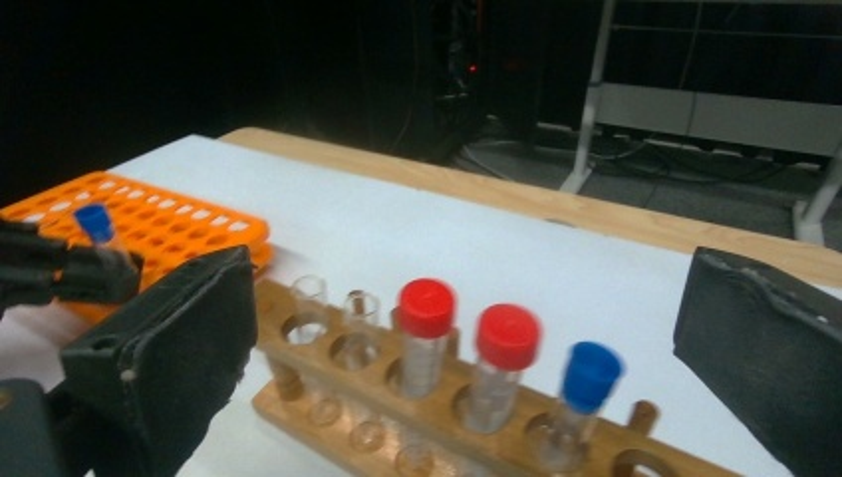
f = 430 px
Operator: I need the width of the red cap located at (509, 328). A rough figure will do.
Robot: Probably around 2 centimeters.
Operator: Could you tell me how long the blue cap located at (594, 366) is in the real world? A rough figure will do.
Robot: Roughly 2 centimeters at its longest.
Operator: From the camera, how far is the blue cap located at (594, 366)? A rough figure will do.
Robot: 13 centimeters or so.
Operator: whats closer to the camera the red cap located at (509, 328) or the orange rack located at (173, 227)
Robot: That's the red cap.
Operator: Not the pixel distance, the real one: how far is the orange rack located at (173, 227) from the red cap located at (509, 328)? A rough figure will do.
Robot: Roughly 32 centimeters.
